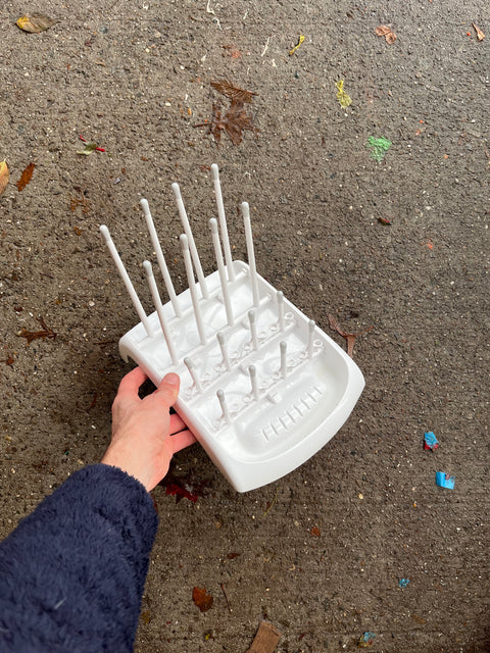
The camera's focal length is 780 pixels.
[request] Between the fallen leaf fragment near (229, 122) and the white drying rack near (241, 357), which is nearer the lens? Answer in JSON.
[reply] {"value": "white drying rack"}
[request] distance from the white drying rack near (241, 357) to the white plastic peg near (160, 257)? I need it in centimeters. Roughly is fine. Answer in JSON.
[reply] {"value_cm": 16}
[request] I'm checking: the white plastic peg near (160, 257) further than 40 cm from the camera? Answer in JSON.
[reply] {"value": true}
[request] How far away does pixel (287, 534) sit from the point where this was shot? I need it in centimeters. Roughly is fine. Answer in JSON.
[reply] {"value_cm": 97}
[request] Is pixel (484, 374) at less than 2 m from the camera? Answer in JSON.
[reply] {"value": true}
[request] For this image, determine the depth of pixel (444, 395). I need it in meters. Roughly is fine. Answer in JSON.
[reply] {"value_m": 1.04}
